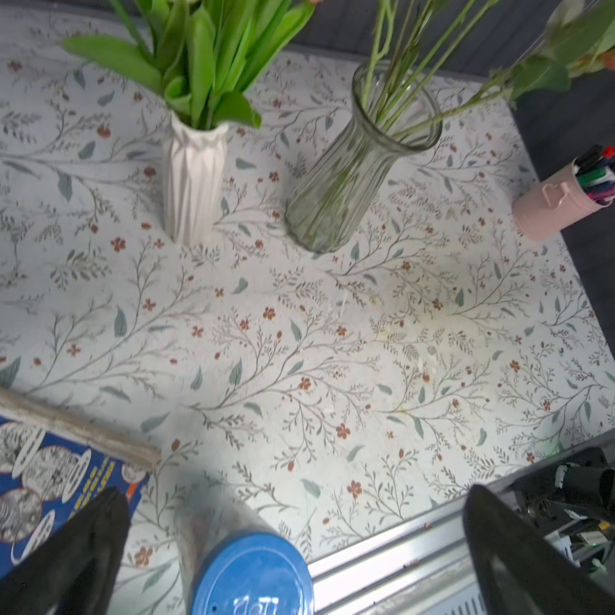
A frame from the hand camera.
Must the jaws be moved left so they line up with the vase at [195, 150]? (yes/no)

Yes.

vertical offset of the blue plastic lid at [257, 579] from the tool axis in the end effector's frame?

4.3 inches down.

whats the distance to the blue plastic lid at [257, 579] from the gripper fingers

4.6 inches.

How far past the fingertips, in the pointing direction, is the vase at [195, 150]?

10.2 inches.

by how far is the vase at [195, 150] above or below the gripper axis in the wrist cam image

2.6 inches up.

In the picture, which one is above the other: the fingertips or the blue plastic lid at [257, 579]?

The fingertips.

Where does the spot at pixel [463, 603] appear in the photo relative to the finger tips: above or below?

Below.

